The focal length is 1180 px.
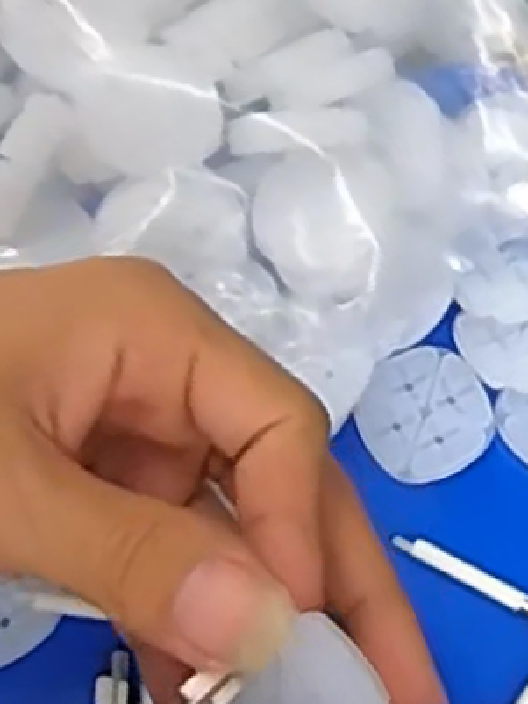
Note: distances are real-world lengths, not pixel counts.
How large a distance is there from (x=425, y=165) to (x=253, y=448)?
122 mm

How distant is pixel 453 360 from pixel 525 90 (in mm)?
76

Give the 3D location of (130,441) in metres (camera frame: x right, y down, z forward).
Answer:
(-0.027, 0.018, 0.240)

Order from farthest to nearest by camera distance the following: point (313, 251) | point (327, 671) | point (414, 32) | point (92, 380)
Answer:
point (414, 32) > point (313, 251) > point (92, 380) > point (327, 671)

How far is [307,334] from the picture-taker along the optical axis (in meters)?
0.296

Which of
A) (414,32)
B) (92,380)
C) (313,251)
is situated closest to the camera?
(92,380)

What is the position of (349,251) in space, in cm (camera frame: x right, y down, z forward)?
(2.1, -2.5, 29.1)

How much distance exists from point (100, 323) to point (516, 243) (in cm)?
14.6

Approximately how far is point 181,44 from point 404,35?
0.067 m

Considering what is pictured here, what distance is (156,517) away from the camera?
8.14 inches

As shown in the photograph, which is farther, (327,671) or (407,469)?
(407,469)

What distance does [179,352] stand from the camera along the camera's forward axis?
22.5cm

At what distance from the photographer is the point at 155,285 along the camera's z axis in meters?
0.230

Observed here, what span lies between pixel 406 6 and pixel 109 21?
8.5cm

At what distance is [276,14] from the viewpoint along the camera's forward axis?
1.027ft

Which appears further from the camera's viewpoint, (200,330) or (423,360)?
(423,360)

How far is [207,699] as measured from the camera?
0.199 meters

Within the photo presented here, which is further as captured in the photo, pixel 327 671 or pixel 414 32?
pixel 414 32

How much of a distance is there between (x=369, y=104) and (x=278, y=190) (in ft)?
0.109

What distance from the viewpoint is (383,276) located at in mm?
292

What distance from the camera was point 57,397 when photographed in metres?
0.221

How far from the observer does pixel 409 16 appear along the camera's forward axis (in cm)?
33.2

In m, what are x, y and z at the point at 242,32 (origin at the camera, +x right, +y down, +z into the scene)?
(-0.005, -0.084, 0.311)
